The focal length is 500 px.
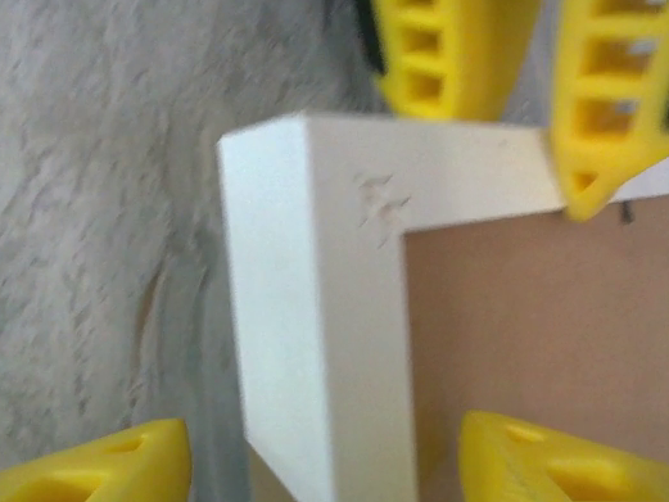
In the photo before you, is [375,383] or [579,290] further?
[579,290]

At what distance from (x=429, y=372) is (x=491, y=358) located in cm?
1.9

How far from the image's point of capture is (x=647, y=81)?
85 mm

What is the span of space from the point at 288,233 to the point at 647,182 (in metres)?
0.127

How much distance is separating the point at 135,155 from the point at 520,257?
95 millimetres

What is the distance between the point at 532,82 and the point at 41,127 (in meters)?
0.199

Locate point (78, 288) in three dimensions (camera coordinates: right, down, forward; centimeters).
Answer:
(-5.6, 0.8, 10.8)

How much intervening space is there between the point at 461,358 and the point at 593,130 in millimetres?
55

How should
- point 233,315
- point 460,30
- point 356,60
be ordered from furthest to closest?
point 356,60 > point 233,315 > point 460,30

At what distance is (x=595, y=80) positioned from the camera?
3.57 inches

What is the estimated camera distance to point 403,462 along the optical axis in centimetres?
7.8

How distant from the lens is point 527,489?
66 millimetres

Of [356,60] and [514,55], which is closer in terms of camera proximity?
[514,55]

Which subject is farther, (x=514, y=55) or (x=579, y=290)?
(x=579, y=290)

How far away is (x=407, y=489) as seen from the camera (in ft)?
0.257

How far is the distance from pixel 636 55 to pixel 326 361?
0.074m

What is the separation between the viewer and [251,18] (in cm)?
13.8

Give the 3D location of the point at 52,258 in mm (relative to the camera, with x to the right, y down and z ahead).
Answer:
(-60, 2, 105)

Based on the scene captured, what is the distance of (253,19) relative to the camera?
139 millimetres

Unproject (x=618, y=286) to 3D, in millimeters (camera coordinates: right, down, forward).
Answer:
(82, 10, 146)

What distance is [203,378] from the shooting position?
0.124 metres

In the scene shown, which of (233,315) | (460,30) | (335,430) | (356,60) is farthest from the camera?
(356,60)

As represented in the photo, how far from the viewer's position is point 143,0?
120 millimetres
